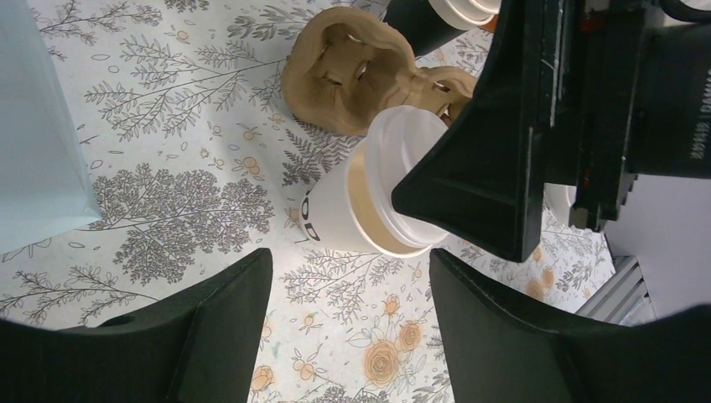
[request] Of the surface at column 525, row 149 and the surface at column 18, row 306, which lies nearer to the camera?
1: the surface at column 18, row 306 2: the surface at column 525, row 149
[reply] 2
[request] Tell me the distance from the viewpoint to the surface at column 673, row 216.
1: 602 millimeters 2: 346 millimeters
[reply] 1
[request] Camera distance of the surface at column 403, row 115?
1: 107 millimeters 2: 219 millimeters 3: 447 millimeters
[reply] 2
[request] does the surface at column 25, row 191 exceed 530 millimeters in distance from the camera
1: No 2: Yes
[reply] 1
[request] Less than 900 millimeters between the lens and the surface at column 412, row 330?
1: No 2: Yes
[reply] 2
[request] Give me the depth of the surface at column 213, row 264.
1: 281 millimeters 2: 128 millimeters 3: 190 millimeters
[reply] 1
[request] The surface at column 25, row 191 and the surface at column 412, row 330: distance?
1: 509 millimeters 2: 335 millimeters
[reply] 2
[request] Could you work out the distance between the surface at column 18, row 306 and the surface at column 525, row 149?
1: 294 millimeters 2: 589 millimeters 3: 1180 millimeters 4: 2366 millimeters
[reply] 1
